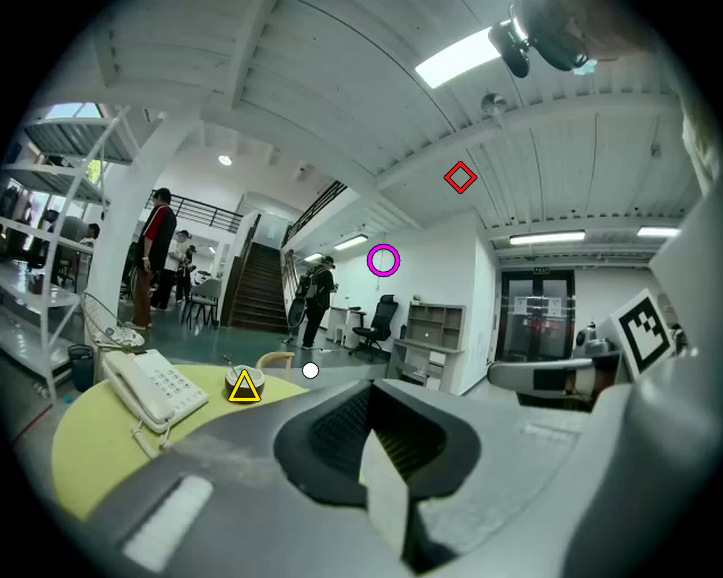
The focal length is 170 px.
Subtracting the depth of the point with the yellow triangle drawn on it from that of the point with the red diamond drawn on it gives 1.41 meters.
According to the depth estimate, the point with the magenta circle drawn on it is 3.35 meters from the camera.
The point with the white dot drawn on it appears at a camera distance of 1.72 meters.
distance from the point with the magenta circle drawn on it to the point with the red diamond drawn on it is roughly 1.99 meters
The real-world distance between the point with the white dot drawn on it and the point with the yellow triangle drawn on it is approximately 1.61 meters.
